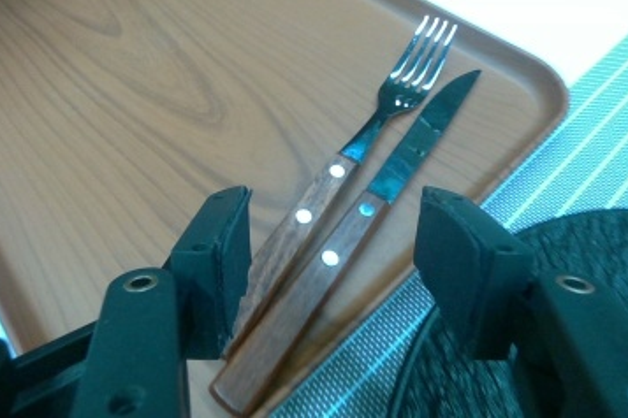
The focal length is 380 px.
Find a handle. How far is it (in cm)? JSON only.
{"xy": [282, 246], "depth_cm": 14.8}
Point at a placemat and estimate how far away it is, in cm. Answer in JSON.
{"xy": [600, 167], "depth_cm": 18.1}
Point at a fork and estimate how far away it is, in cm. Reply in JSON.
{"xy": [407, 86], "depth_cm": 20.4}
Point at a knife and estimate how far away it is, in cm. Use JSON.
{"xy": [243, 378], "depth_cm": 12.3}
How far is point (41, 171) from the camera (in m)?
0.18
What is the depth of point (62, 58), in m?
0.23
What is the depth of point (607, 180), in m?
0.18
